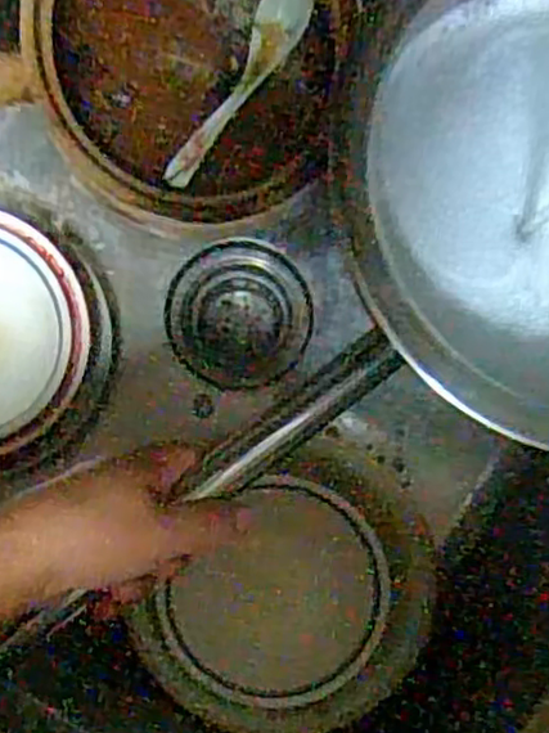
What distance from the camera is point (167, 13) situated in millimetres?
608

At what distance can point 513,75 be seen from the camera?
47.1 centimetres

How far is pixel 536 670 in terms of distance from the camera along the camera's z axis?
418mm

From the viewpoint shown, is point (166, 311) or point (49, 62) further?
point (166, 311)

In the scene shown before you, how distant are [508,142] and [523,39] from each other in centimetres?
5.4

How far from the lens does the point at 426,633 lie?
438 mm

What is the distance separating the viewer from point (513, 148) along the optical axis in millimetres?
468

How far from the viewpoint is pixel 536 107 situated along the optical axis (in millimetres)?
470

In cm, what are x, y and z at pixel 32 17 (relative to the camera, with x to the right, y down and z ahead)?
(-15.0, -21.3, 53.7)

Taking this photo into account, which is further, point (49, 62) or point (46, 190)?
point (46, 190)

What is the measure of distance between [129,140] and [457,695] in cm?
42.7

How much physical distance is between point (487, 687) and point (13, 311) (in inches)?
16.12

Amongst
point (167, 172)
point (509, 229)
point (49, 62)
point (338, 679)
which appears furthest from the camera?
point (167, 172)

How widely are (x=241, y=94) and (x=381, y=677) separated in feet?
1.364

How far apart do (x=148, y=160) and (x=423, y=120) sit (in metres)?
0.223

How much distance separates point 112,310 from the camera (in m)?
0.631

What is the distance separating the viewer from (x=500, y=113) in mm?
470

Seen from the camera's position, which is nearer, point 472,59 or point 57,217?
point 472,59

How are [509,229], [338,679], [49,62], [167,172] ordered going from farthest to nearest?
1. [167,172]
2. [49,62]
3. [509,229]
4. [338,679]

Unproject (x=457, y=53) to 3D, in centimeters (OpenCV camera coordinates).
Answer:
(9.6, -16.4, 47.1)

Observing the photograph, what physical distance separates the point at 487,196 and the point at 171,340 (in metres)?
0.272

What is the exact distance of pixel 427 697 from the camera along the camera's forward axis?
423 millimetres

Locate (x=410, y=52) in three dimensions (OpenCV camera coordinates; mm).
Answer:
(71, -164, 470)
